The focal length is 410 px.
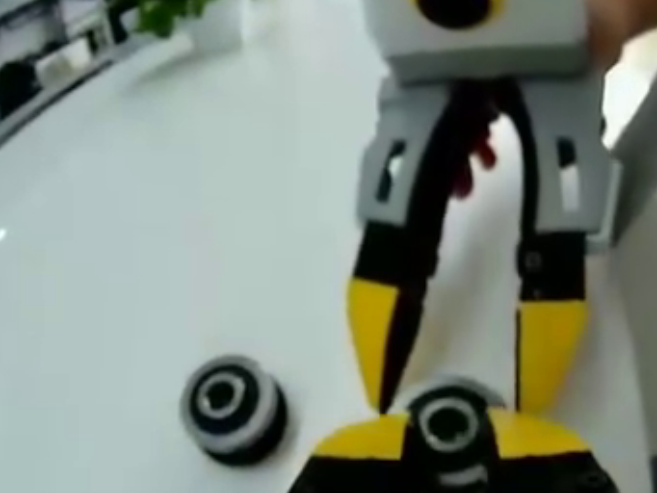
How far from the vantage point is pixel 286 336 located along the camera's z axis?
7.42 inches

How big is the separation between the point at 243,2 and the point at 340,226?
686 millimetres

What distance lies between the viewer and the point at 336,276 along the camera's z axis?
0.689ft

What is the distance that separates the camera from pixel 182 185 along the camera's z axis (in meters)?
0.326

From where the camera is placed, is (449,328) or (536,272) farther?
(449,328)

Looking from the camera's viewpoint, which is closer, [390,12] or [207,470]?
[390,12]

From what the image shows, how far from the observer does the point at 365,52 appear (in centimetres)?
50.7

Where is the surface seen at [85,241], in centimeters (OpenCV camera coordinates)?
(-20.8, -0.1, 30.2)

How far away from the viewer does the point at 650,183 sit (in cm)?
18.9

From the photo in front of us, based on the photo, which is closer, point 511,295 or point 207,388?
point 207,388

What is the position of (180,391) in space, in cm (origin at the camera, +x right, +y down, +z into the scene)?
(-7.4, 6.7, 17.8)

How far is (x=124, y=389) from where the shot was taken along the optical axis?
0.185 meters

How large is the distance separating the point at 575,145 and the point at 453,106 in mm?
49

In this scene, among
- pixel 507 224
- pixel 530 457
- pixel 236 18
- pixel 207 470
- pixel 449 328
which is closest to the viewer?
pixel 530 457

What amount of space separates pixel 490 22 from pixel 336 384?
0.146 metres

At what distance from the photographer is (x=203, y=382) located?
154 mm

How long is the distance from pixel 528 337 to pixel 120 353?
20.4 centimetres

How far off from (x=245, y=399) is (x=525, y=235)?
11.5 centimetres

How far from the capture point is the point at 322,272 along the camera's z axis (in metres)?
0.214

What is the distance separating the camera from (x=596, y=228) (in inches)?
4.20

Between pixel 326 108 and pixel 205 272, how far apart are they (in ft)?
0.701

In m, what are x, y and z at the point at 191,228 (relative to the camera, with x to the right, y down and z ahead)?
(-0.096, -0.011, 0.275)

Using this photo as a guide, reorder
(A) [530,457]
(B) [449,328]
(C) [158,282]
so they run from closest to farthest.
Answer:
(A) [530,457] < (B) [449,328] < (C) [158,282]
